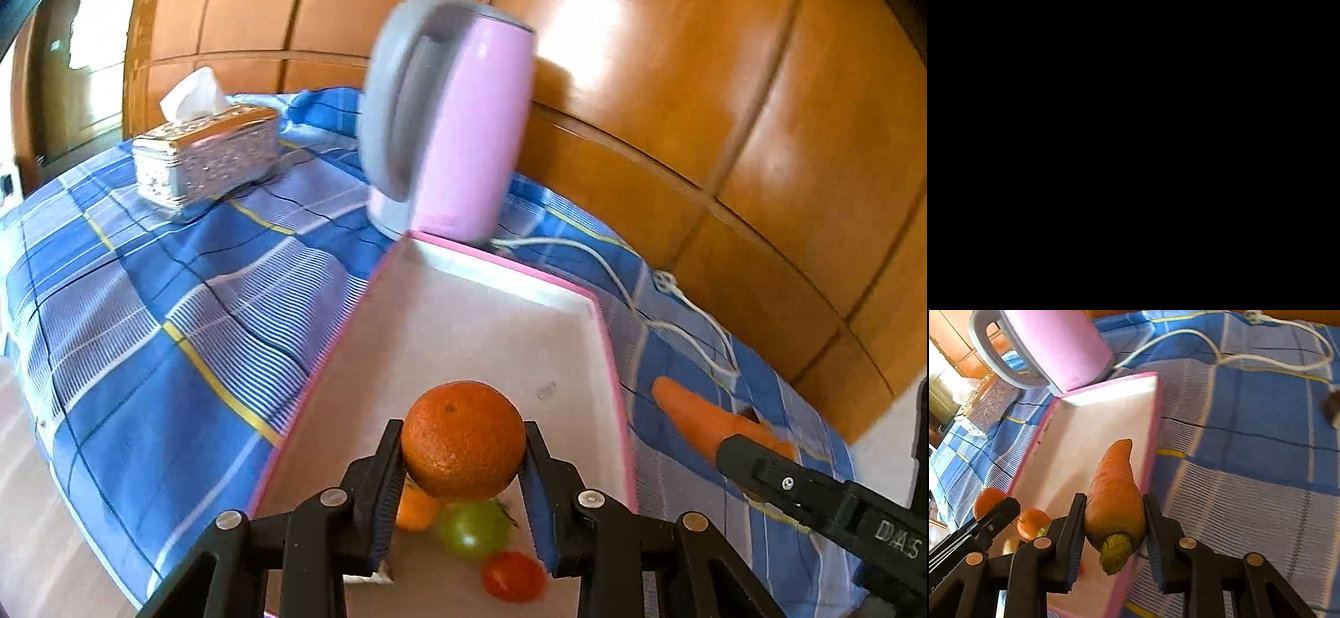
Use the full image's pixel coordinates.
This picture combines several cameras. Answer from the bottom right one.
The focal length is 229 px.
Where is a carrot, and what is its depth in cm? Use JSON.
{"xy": [1114, 495], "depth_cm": 10.3}
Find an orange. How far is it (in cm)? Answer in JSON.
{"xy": [988, 500], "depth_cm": 17.3}
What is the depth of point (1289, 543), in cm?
13.0
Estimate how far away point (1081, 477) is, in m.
0.27
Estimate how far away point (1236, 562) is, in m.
0.07
